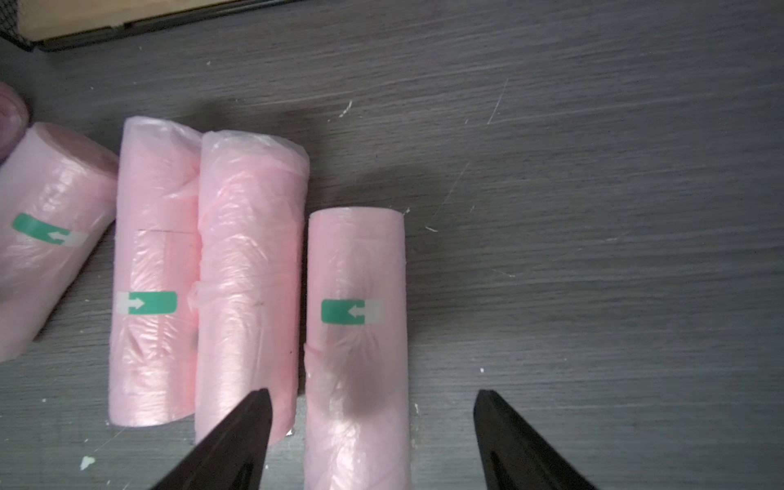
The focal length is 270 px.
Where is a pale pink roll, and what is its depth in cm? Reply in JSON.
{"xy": [357, 443], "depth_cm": 11.3}
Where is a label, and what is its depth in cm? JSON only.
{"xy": [341, 312], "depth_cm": 11.6}
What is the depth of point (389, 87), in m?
0.167
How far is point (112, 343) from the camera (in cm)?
13.6
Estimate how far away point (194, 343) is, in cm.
13.2
